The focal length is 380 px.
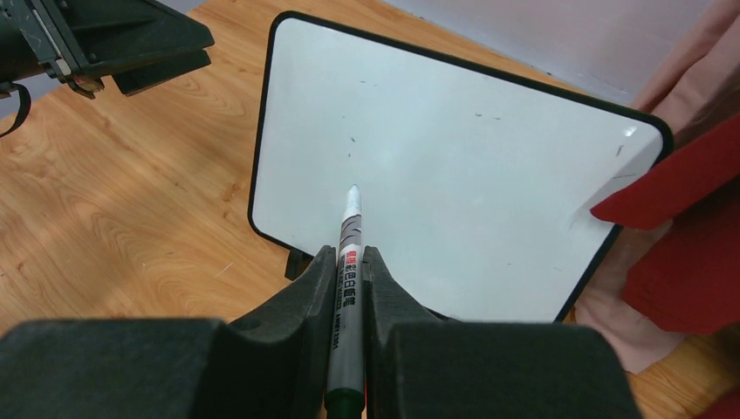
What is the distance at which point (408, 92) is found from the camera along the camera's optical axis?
0.278m

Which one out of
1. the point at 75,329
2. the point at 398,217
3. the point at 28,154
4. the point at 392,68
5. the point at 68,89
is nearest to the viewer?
the point at 75,329

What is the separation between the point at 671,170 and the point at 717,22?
4.51 inches

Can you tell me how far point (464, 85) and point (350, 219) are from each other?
152mm

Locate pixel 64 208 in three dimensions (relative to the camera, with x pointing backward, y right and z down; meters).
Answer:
(-0.418, -0.341, 0.001)

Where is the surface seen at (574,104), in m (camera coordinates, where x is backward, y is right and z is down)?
(-0.242, 0.135, -0.067)

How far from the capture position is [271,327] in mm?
72

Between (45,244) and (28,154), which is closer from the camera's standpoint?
(45,244)

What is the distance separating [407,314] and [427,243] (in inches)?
9.32

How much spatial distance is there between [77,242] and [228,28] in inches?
15.21

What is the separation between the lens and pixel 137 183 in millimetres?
436

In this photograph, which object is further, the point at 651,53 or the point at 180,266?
the point at 651,53

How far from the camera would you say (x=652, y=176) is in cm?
21.1

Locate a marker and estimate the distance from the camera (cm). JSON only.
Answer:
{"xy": [352, 230], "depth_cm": 15.9}

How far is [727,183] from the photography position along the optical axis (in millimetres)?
230

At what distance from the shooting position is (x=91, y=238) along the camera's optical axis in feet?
1.309

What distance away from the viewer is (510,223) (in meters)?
0.284

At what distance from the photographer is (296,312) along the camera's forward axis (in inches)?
3.27
